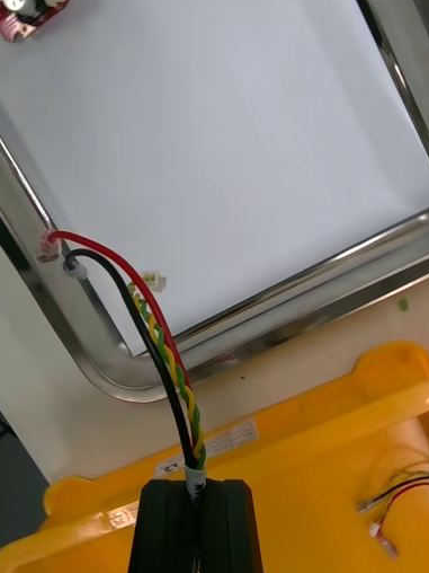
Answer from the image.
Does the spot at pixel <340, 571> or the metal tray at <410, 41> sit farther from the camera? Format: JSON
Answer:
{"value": "spot at pixel <340, 571>"}
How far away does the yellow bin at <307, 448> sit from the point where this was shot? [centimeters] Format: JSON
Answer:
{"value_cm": 23.2}
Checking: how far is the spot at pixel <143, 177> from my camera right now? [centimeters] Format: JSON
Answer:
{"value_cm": 26.1}
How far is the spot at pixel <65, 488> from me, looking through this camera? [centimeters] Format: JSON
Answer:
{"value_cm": 32.2}
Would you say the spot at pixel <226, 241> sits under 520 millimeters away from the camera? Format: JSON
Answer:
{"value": true}
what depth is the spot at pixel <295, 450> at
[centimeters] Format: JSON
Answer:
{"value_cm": 23.3}
